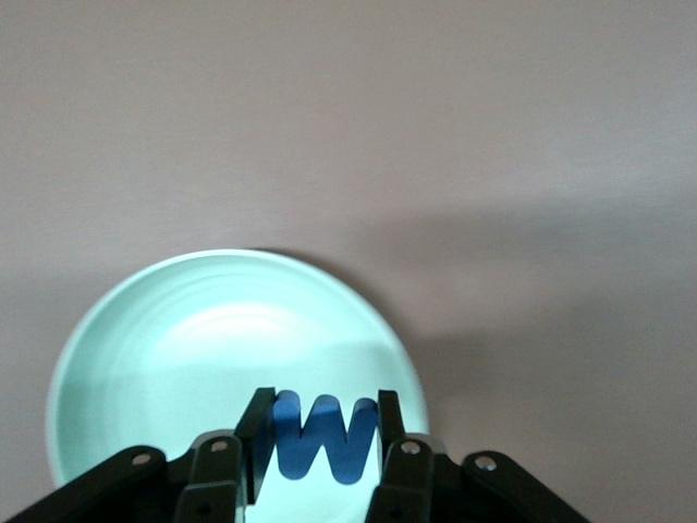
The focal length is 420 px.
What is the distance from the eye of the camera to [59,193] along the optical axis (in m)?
0.24

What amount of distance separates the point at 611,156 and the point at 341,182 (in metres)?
0.15

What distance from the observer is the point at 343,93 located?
233 mm

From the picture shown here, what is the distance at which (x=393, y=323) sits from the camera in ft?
0.79

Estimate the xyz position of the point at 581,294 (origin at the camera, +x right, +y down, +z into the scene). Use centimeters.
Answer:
(12.8, 1.6, 23.4)

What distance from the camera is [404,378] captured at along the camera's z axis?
0.711 ft

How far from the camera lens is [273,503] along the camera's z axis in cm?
24.3

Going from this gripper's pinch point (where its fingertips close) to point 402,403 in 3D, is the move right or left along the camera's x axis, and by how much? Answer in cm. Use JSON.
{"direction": "right", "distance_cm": 3.7}

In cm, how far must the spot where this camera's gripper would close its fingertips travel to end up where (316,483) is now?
9.9

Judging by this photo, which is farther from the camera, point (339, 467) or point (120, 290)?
point (120, 290)

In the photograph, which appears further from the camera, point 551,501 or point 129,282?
point 129,282

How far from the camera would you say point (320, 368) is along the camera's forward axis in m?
0.24

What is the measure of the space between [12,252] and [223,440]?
0.21 m

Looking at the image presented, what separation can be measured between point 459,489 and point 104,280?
0.23 m

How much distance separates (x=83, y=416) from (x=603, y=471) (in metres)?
0.29

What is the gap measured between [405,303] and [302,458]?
11.4cm

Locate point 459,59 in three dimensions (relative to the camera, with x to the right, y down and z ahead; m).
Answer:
(0.059, -0.113, 0.230)

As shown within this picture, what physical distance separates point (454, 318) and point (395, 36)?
0.16 m

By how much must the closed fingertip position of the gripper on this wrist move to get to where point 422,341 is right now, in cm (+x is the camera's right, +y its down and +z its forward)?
(5.0, -2.0, 7.5)

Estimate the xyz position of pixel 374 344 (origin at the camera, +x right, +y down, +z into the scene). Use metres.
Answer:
(0.012, 0.042, 0.223)

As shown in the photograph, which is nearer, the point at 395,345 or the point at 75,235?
the point at 395,345

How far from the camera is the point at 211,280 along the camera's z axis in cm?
22.8

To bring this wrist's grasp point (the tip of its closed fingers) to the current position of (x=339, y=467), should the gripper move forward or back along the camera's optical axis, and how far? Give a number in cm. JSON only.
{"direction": "back", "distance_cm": 1.9}

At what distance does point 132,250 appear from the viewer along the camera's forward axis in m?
0.24

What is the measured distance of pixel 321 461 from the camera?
0.24 m

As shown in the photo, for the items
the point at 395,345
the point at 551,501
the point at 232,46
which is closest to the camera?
the point at 551,501

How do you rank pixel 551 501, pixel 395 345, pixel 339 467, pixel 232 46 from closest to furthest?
pixel 551 501 < pixel 339 467 < pixel 395 345 < pixel 232 46
